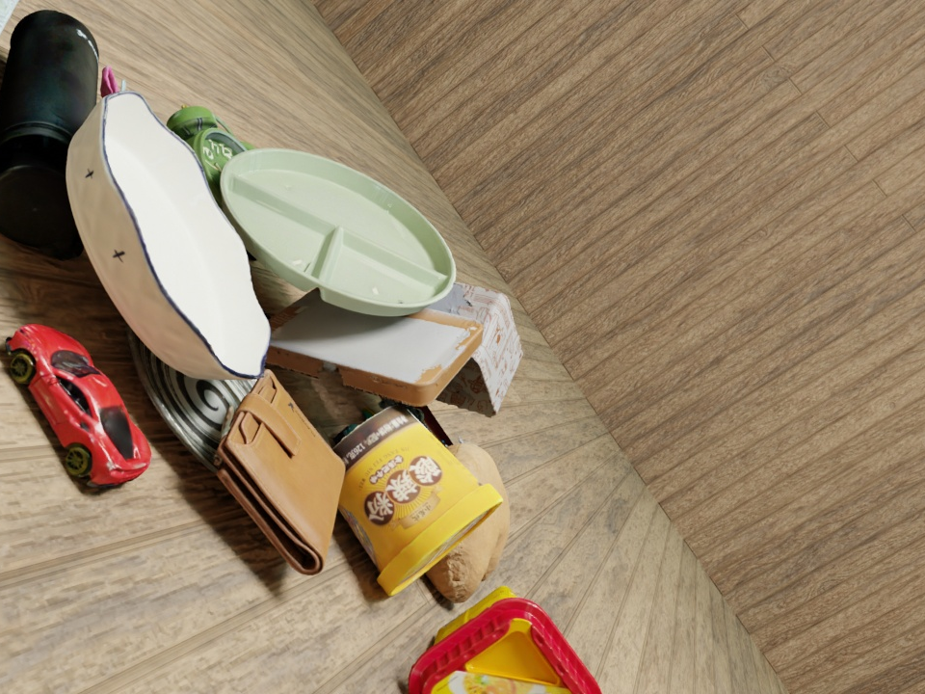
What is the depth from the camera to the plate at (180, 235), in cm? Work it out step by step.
Edge pixels: (101, 98), (255, 379)
True size across the line of sight ≈ 21.5 cm
Size in the image = √((255 - 101)² + (379 - 98)²) = 320 px
Focal length ≈ 880 px
Distance from the camera = focal length × true size / size in the image = 880 × 21.5 / 320 = 59.1 cm
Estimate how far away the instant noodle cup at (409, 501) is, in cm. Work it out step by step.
Edge pixels: (350, 426), (439, 566)
True size across the line of sight ≈ 13.5 cm
Size in the image = √((439 - 350)² + (566 - 426)²) = 166 px
Distance from the camera = focal length × true size / size in the image = 880 × 13.5 / 166 = 71.6 cm
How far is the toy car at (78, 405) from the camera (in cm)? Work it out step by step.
Edge pixels: (25, 324), (122, 484)
True size across the line of sight ≈ 10.4 cm
Size in the image = √((122 - 25)² + (484 - 324)²) = 187 px
Distance from the camera = focal length × true size / size in the image = 880 × 10.4 / 187 = 48.9 cm
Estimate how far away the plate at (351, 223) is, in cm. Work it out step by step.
Edge pixels: (220, 174), (450, 289)
True size across the line of sight ≈ 23.4 cm
Size in the image = √((450 - 220)² + (289 - 174)²) = 257 px
Distance from the camera = focal length × true size / size in the image = 880 × 23.4 / 257 = 80.1 cm
